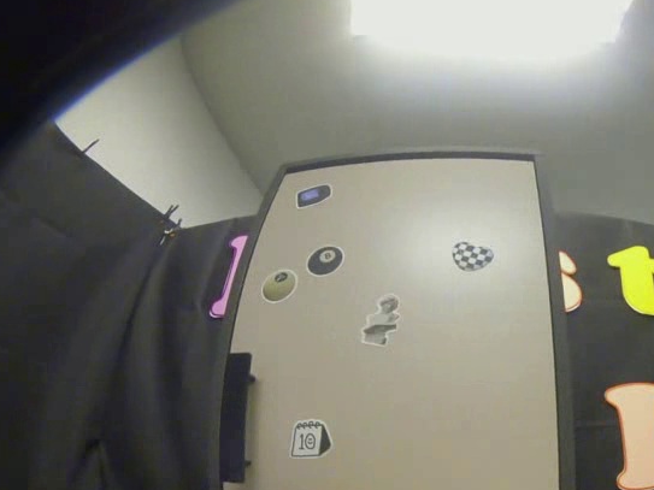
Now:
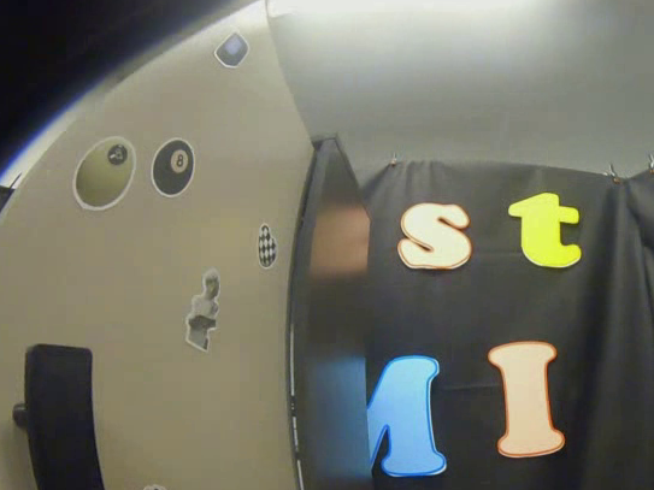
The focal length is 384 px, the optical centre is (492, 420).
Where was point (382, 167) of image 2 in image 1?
hidden
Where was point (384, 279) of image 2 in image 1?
hidden
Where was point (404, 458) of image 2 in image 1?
hidden
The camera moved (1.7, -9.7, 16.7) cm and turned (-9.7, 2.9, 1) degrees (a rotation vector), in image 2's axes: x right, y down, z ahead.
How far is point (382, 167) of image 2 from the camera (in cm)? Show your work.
Same point in image 1: hidden, so can't triangulate
Depth by eye ≈ 80.5 cm
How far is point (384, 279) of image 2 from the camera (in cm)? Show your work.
Same point in image 1: hidden, so can't triangulate
Depth by eye ≈ 80.8 cm
